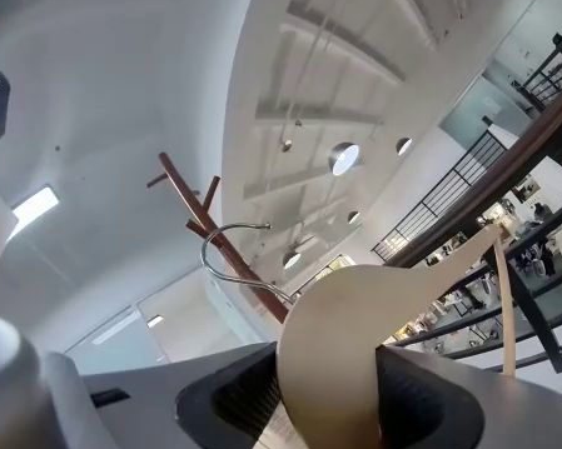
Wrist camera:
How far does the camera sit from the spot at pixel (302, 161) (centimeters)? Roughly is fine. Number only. 440
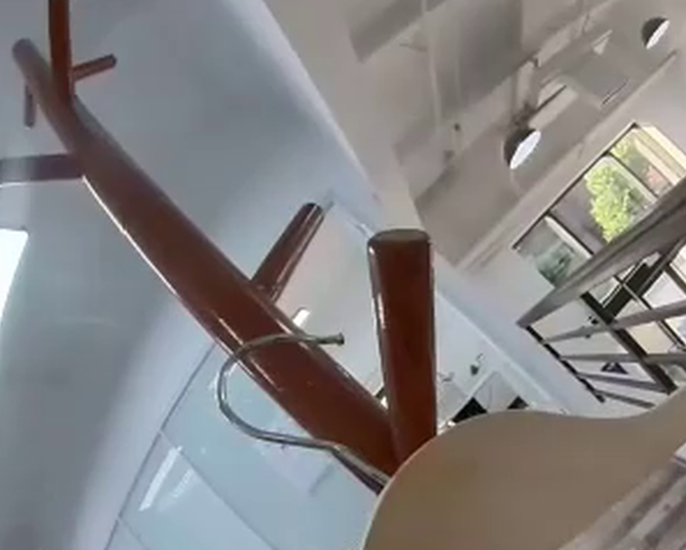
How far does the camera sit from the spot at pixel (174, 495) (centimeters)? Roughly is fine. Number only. 229
